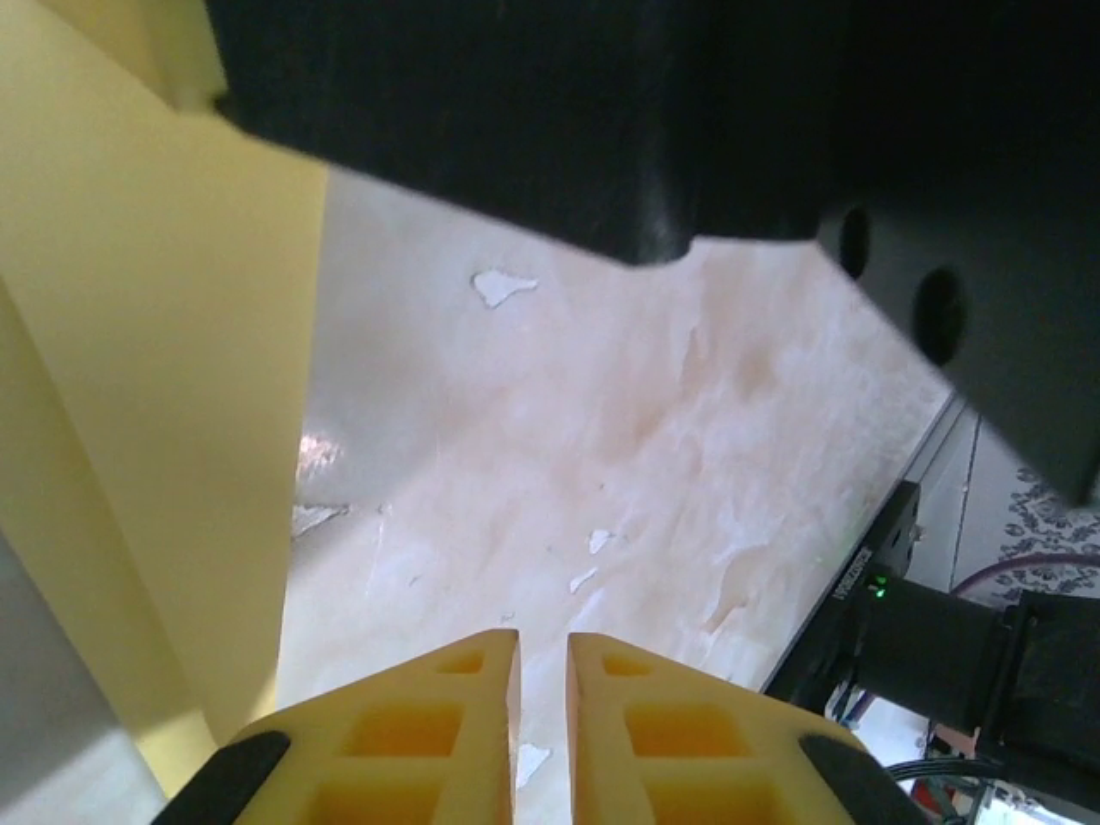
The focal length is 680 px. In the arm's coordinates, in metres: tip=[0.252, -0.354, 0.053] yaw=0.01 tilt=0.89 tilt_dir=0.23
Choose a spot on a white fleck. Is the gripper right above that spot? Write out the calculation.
White fleck: pixel (494, 284)
Spot straight below the gripper: (379, 577)
Offset right in the picture ≈ 0.027 m
Offset up in the picture ≈ 0.048 m
Picture right, in the arm's axes = (cos(yaw), sin(yaw)) = (cos(0.01), sin(0.01)) = (1.000, 0.010)
Picture up, in the arm's axes = (-sin(yaw), cos(yaw)) = (-0.010, 1.000)
Move = offset right × picture right + offset up × picture up = 0.027 × (1.000, 0.010) + 0.048 × (-0.010, 1.000) = (0.027, 0.048) m
Goal = tip + move = (0.252, -0.354) + (0.027, 0.048) = (0.279, -0.306) m
Distance to move = √(0.027² + 0.048²) = 0.055 m
Lined up (within 0.02 m)? 0.055 ≥ 0.02, so no
